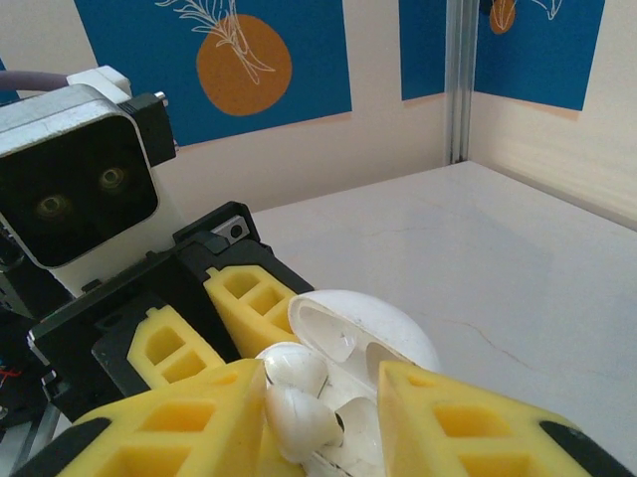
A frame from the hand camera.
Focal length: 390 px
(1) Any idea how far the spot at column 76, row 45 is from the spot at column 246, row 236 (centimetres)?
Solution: 59.2
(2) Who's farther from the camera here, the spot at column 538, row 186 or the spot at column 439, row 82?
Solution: spot at column 439, row 82
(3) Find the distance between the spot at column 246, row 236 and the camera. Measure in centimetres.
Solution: 18.1
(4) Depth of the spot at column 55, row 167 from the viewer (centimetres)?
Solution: 10.3
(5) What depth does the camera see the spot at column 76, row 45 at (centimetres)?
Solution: 58.0
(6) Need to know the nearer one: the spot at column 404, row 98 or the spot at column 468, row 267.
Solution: spot at column 468, row 267
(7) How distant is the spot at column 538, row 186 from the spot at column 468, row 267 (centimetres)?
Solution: 30.2
